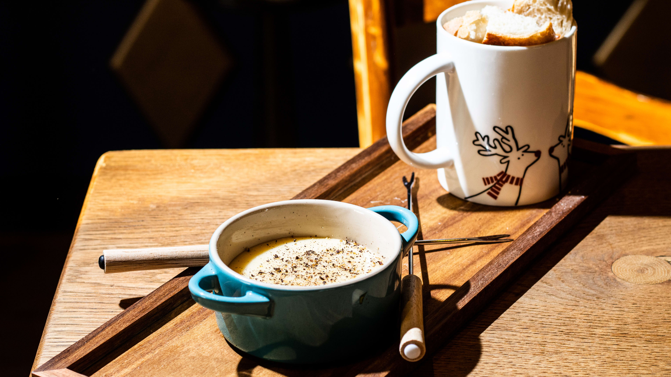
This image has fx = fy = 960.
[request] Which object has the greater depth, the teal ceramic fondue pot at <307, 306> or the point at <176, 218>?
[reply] The point at <176, 218>
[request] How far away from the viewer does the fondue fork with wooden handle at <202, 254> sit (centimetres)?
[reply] 57.9 centimetres
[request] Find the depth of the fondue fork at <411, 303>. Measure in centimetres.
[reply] 51.9 centimetres
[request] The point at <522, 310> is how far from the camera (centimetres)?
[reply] 57.1 centimetres
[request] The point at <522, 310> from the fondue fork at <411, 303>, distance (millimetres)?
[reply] 88 millimetres
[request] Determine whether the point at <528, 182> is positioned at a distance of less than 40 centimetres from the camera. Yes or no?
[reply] No
